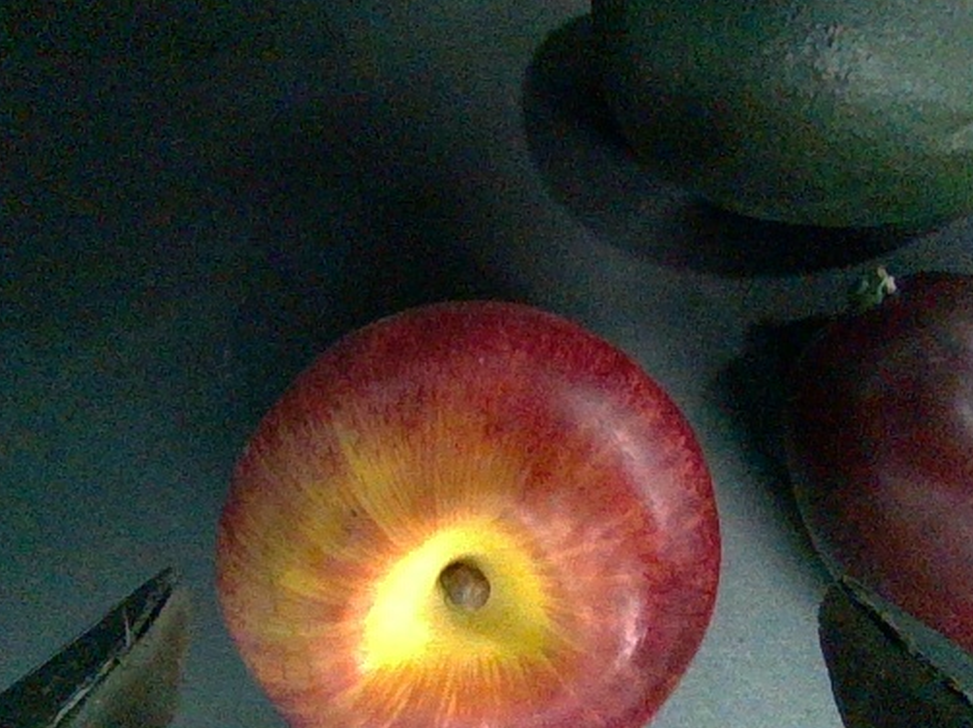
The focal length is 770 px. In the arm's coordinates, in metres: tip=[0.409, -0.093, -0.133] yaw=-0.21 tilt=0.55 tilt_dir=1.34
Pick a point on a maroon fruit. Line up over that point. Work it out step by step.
Maroon fruit: at (944, 481)
Where the gripper would land: (498, 597)
Gap right in the picture ≈ 0.073 m
Gap up in the picture ≈ 0.016 m
Picture right, in the arm's axes = (cos(yaw), sin(yaw)) = (cos(-0.21), sin(-0.21)) = (0.978, -0.208)
Picture up, in the arm's axes = (-sin(yaw), cos(yaw)) = (0.208, 0.978)
Move = gap right * picture right + gap up * picture up = 0.073 * (0.978, -0.208) + 0.016 * (0.208, 0.978) = (0.075, 0.000) m
New position = tip + move = (0.409, -0.093) + (0.075, 0.000) = (0.484, -0.093) m
Distance to move = sqrt(0.075^2 + 0.000^2) = 0.075 m
Lined up already (within 0.02 m)? 0.075 >= 0.02, so no
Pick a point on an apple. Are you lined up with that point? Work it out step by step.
Apple: at (470, 546)
Where the gripper would land: (498, 597)
Gap right in the picture ≈ -0.005 m
Gap up in the picture ≈ 0.007 m
Picture right, in the arm's axes = (cos(yaw), sin(yaw)) = (cos(-0.21), sin(-0.21)) = (0.978, -0.208)
Picture up, in the arm's axes = (-sin(yaw), cos(yaw)) = (0.208, 0.978)
Move = gap right * picture right + gap up * picture up = -0.005 * (0.978, -0.208) + 0.007 * (0.208, 0.978) = (-0.003, 0.008) m
New position = tip + move = (0.409, -0.093) + (-0.003, 0.008) = (0.406, -0.085) m
Distance to move = sqrt((-0.003)^2 + 0.008^2) = 0.009 m
Lined up (within 0.02 m)? 0.009 < 0.02, so yes
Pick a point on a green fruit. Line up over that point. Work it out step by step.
Green fruit: at (828, 72)
Where the gripper would land: (498, 597)
Gap right in the picture ≈ 0.048 m
Gap up in the picture ≈ 0.076 m
Picture right, in the arm's axes = (cos(yaw), sin(yaw)) = (cos(-0.21), sin(-0.21)) = (0.978, -0.208)
Picture up, in the arm's axes = (-sin(yaw), cos(yaw)) = (0.208, 0.978)
Move = gap right * picture right + gap up * picture up = 0.048 * (0.978, -0.208) + 0.076 * (0.208, 0.978) = (0.063, 0.064) m
New position = tip + move = (0.409, -0.093) + (0.063, 0.064) = (0.472, -0.029) m
Distance to move = sqrt(0.063^2 + 0.064^2) = 0.090 m
Lined up already (within 0.02 m)? 0.090 >= 0.02, so no
